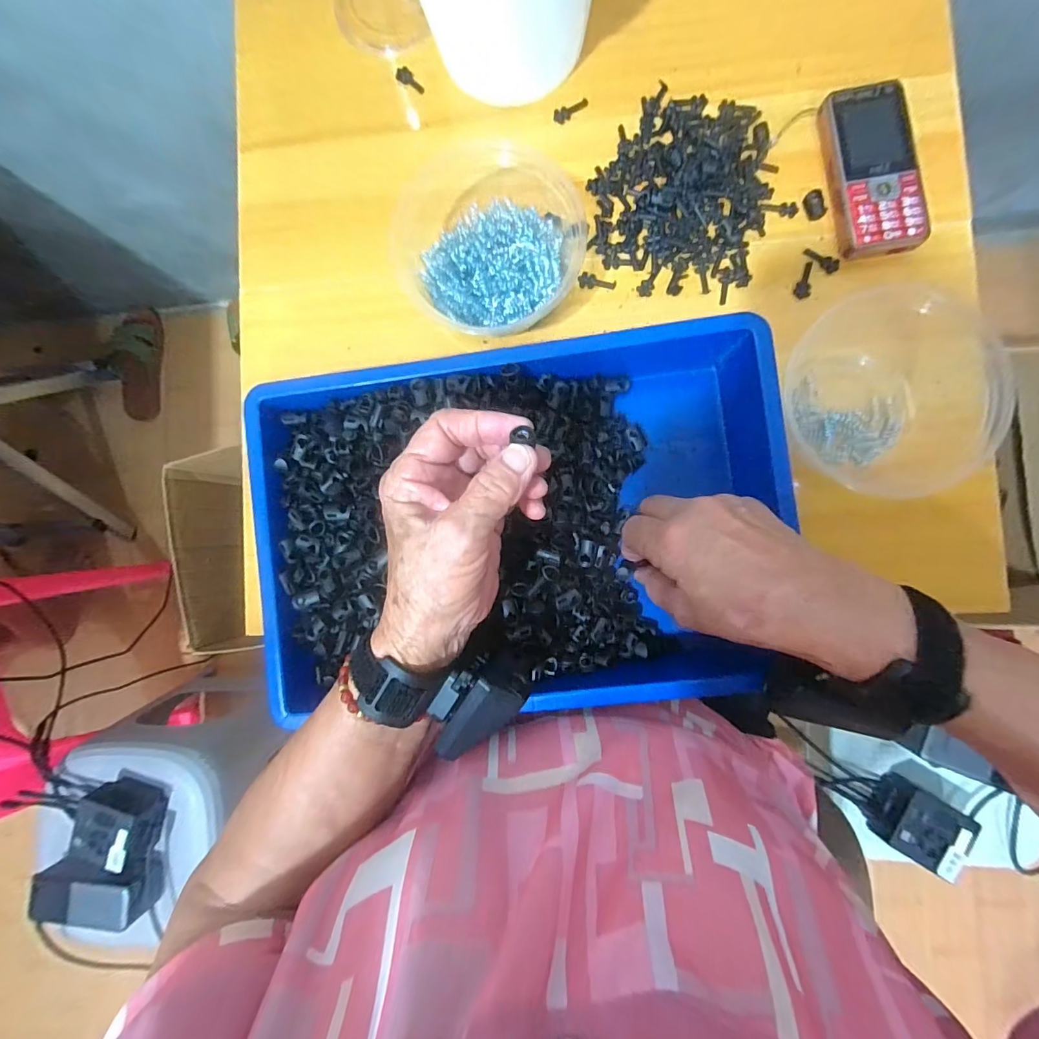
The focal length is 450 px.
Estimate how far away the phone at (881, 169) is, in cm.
34.2
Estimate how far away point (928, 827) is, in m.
0.494
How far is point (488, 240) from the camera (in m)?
0.316
